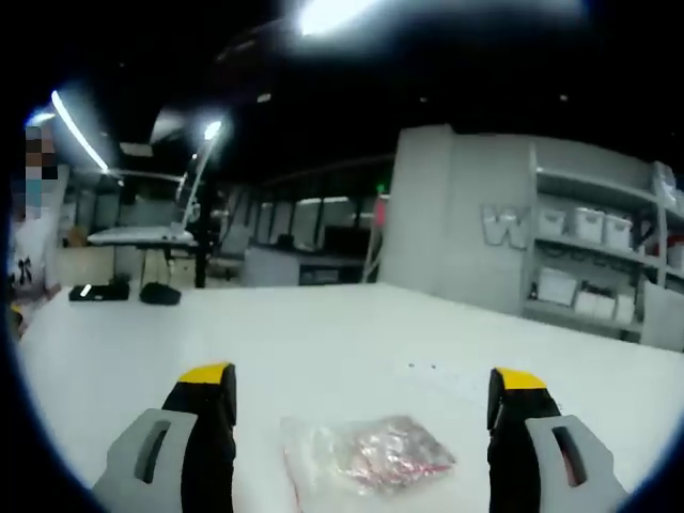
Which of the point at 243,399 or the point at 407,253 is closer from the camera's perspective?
the point at 243,399

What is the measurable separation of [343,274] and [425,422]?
250.6 centimetres

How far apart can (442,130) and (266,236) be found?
4272mm

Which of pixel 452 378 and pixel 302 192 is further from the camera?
pixel 302 192

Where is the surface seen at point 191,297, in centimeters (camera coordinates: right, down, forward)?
(-36.6, 6.8, 40.7)

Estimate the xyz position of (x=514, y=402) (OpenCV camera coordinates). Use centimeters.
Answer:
(6.1, 5.2, 6.0)

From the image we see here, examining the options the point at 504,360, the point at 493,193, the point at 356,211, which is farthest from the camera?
the point at 356,211

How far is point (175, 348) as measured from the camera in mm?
213

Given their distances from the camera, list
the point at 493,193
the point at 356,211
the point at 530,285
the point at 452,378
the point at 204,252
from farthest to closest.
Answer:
the point at 356,211, the point at 493,193, the point at 530,285, the point at 204,252, the point at 452,378

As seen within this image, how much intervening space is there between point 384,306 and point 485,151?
110.01 inches

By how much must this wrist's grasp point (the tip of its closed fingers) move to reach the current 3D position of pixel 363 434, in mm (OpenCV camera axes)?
(-4, 95, 36)

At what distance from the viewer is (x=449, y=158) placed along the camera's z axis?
249.1cm

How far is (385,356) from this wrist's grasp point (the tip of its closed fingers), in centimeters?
22.4

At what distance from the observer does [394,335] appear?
1.414 feet

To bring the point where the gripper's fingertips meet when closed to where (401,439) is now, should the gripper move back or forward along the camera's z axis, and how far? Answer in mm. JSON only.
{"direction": "forward", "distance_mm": 27}

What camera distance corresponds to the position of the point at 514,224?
7.021ft

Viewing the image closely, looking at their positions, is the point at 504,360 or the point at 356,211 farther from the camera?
the point at 356,211

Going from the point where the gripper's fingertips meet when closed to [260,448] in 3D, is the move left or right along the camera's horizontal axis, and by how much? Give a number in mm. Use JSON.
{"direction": "left", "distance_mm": 86}

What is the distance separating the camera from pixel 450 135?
8.128 ft

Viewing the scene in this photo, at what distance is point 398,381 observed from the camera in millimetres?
263

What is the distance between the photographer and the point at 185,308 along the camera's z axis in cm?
34.4

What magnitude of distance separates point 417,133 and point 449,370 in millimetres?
3264

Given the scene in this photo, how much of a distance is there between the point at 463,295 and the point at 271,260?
220.2cm

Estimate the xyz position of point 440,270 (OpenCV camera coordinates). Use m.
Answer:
(1.014, 0.049, 2.602)

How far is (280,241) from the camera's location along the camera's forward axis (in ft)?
8.389

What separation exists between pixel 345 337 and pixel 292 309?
166mm

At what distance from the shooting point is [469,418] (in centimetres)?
18.5
